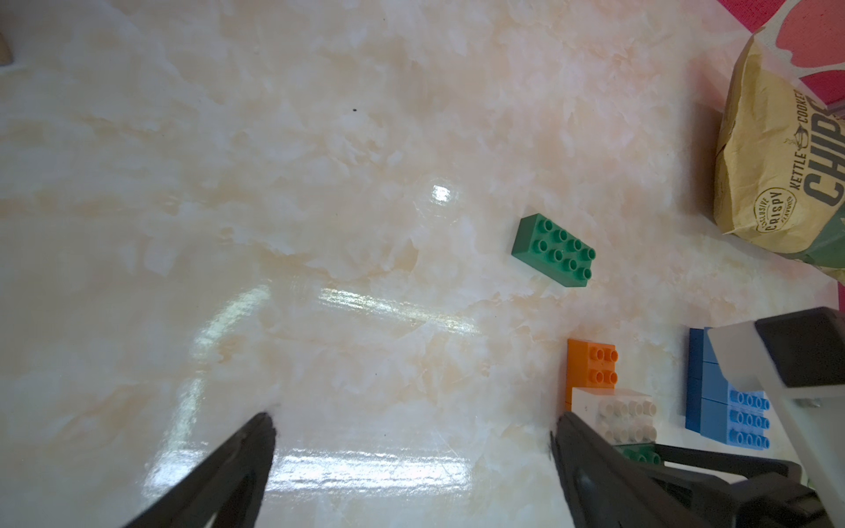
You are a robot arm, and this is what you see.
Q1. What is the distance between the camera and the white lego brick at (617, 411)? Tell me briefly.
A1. I'd say 21.1 cm.

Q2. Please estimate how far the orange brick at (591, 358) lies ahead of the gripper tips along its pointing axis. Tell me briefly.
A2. 11.3 cm in the pointing direction.

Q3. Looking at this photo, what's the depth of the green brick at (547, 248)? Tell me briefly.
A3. The camera is 22.3 cm from the green brick at (547, 248).

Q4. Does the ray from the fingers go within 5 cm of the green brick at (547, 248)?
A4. no

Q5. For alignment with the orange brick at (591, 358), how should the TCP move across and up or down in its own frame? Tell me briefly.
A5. Move 13.7 cm right and 8.4 cm down.

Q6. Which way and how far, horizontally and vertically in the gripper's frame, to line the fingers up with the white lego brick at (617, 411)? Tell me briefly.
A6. The gripper should go 14.3 cm right and 9.9 cm down.

